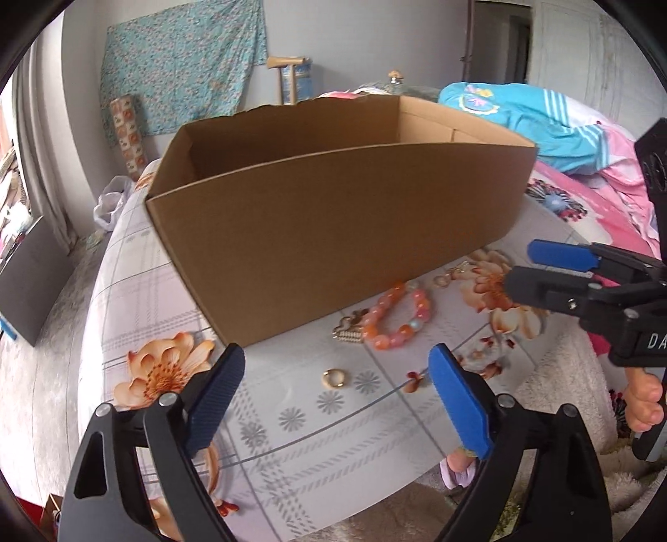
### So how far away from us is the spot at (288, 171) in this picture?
~91mm.

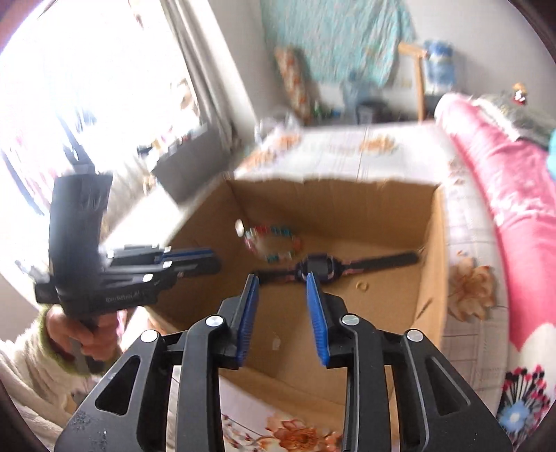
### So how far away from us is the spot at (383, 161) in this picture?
~422mm.

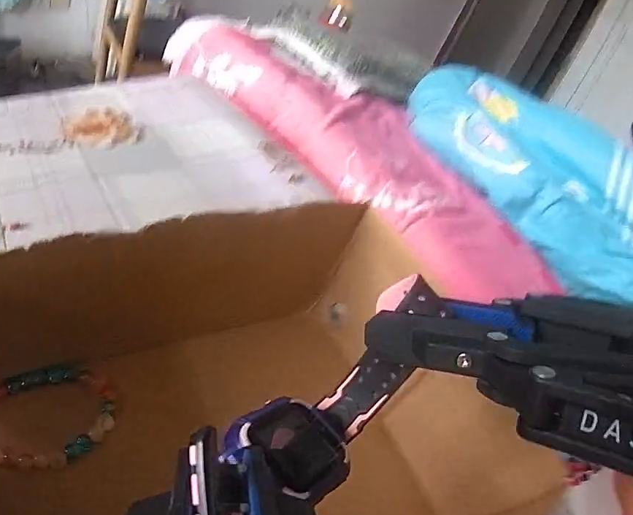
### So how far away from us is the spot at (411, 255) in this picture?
~302mm.

